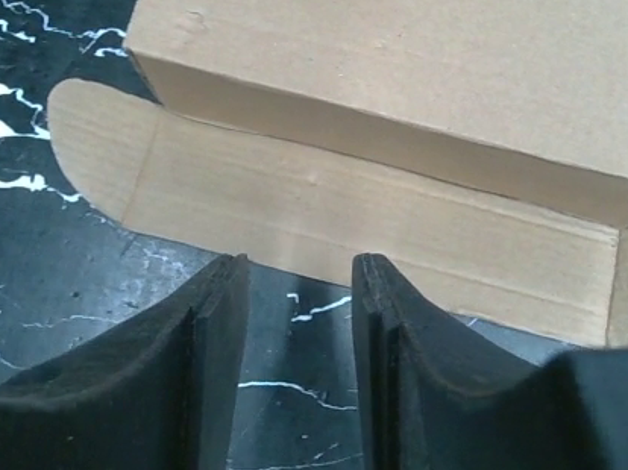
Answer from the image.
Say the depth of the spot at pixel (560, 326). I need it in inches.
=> approx. 8.5 inches
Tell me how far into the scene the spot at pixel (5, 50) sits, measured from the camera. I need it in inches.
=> approx. 8.8 inches
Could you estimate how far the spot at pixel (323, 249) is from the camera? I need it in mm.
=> approx. 217 millimetres
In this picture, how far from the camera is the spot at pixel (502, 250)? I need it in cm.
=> approx. 21.9 centimetres
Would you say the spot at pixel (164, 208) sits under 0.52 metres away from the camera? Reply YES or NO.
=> YES
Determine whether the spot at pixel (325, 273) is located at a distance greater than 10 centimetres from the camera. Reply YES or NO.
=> YES
